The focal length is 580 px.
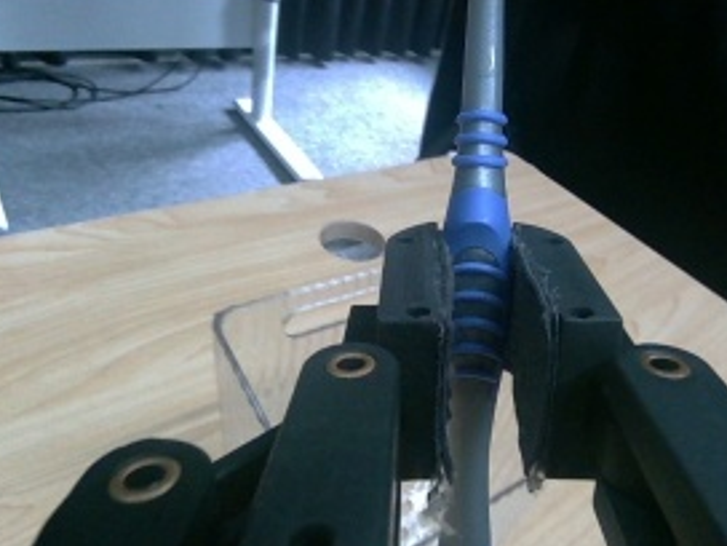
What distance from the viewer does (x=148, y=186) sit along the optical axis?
1.551 metres

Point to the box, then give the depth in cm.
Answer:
[268, 330], 21.3 cm

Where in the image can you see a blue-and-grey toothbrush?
[477,258]

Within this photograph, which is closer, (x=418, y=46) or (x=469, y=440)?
(x=469, y=440)

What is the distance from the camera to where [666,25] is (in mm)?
1212

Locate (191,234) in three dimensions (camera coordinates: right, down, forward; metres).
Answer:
(-0.119, -0.027, 0.417)

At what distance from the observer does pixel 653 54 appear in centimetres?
125.0

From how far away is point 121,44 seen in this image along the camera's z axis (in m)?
1.526

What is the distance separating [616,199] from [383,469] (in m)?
1.500

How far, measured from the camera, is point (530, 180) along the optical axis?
569mm

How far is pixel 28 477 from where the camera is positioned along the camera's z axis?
0.875ft

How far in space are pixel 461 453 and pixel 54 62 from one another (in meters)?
2.302

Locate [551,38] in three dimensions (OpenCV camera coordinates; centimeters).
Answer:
(49.6, -61.6, 146.7)

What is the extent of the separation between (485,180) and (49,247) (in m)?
0.356

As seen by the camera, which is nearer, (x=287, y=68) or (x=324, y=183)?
(x=324, y=183)

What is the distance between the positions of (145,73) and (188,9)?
1.975 ft

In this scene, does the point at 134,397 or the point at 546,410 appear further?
the point at 134,397

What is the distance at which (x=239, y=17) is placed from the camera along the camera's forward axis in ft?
5.317

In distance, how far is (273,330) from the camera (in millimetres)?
215
